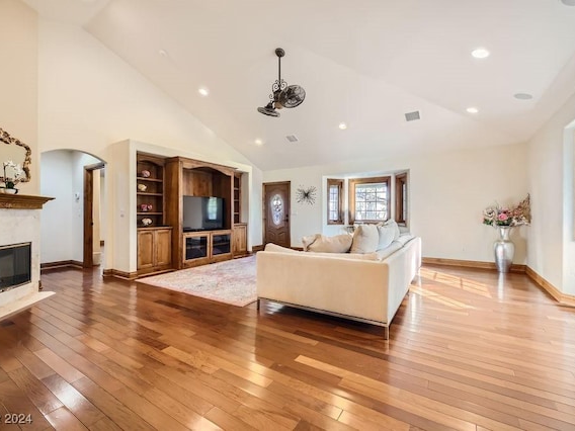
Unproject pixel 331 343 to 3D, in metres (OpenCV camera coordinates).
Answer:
(0.39, 1.12, 2.43)

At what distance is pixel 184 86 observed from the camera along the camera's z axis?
19.1 feet

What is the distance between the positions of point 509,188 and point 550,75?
2.97m

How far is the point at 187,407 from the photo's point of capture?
5.42 feet

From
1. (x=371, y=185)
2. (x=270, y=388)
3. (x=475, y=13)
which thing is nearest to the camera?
(x=270, y=388)

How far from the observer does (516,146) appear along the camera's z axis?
5.19 meters

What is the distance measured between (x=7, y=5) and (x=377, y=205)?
749 centimetres

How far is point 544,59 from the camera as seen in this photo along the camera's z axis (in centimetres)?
265

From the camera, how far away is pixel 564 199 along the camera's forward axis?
3397 millimetres

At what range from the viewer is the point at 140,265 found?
521cm

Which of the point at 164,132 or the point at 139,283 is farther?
the point at 164,132

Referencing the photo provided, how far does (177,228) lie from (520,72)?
18.9 feet

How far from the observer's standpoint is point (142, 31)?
4.71 meters

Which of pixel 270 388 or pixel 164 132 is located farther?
pixel 164 132

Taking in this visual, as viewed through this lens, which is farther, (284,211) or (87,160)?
(284,211)

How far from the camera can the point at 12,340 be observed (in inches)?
102

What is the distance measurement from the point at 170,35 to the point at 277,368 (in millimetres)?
5093

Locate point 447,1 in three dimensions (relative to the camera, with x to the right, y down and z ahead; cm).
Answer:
(137, -182, 232)

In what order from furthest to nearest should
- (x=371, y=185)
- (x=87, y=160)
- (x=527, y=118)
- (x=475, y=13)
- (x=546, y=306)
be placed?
(x=371, y=185)
(x=87, y=160)
(x=527, y=118)
(x=546, y=306)
(x=475, y=13)

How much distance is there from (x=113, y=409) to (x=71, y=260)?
19.7 feet

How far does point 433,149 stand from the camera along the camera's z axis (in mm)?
5885

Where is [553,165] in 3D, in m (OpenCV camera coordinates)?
(3.73, -0.70, 3.77)

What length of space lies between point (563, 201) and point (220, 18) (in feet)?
16.9
